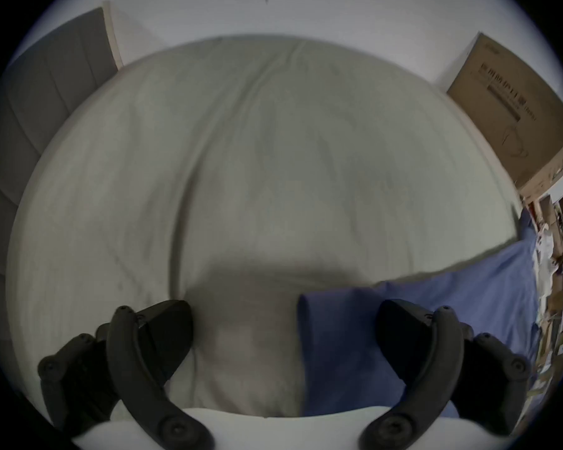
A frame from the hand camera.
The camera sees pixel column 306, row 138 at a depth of 12.0 cm.
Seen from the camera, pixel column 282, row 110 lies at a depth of 13.5 cm.
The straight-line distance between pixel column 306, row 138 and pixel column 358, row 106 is 10.0 cm.
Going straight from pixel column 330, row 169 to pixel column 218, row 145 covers 7.8 cm.
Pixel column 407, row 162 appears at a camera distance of 12.3 cm.
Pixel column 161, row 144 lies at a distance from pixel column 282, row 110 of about 10.5 cm.
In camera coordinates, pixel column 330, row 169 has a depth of 10.9 cm.
